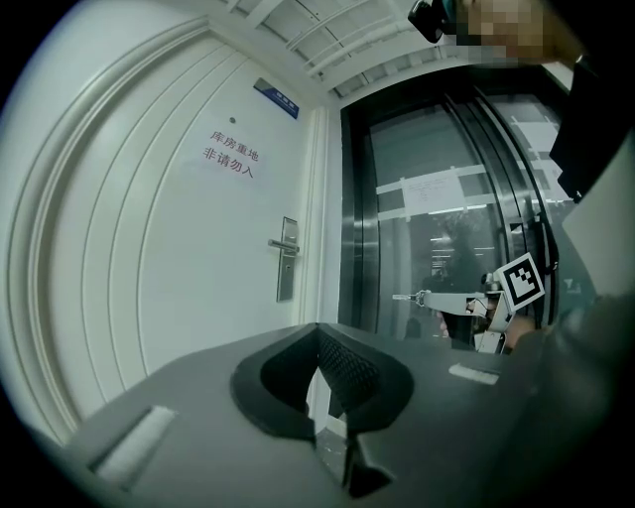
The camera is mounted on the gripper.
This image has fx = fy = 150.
Point <451, 206> lies at roughly 61 cm from the camera.
In this image, the depth of point <289, 306> is roughly 58 cm.
In this image, point <385, 241> is behind point <218, 138> by roughly 44 cm.
The distance between the lens and point <267, 354> is 6 cm.
The distance between the lens and point <326, 194> is 74 cm.
The camera depth at point <443, 195> is 65 cm.
distance from point <218, 138> to point <443, 195> is roughly 106 cm
